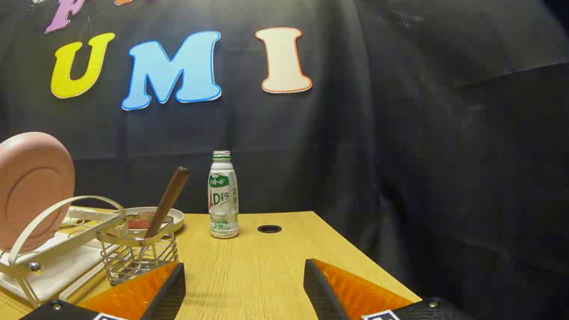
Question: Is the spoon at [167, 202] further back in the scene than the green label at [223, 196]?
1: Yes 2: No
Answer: 2

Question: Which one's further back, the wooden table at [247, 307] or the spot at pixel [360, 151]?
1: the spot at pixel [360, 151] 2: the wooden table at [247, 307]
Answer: 1

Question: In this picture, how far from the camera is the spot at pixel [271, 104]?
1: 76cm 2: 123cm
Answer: 1

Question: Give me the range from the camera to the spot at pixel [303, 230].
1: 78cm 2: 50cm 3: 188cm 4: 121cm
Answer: 2

